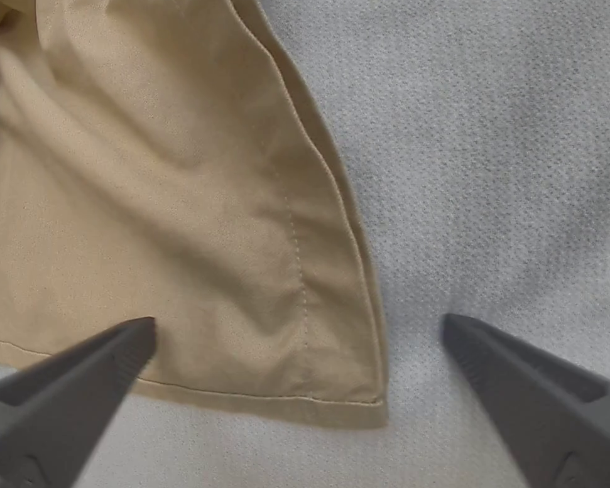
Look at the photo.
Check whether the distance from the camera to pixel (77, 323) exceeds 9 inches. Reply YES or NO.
NO

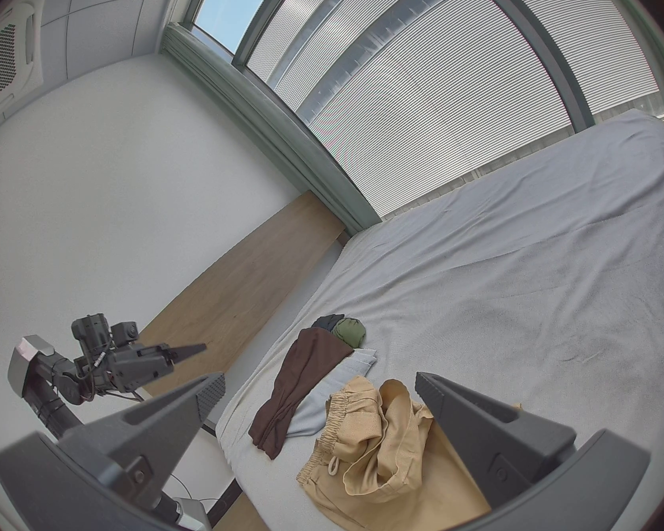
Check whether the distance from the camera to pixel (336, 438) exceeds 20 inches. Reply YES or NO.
NO

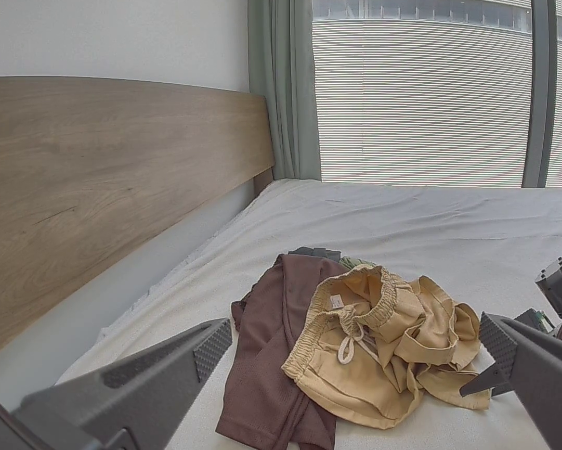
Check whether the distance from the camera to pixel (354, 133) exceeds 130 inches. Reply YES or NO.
NO

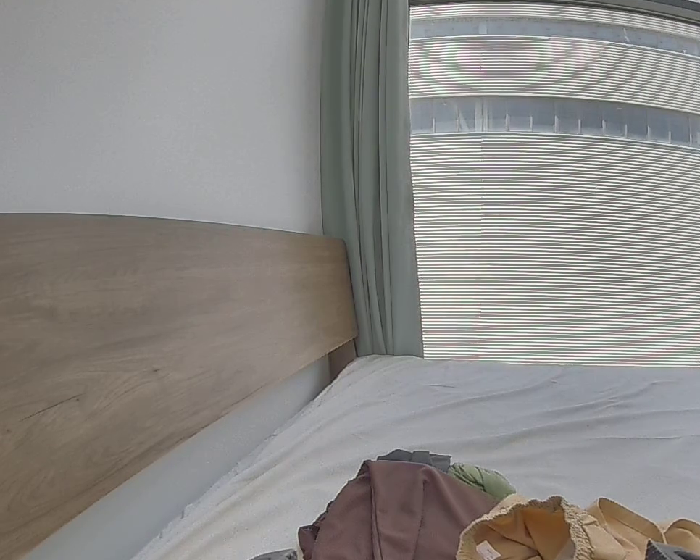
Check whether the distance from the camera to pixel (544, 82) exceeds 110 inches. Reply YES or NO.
NO

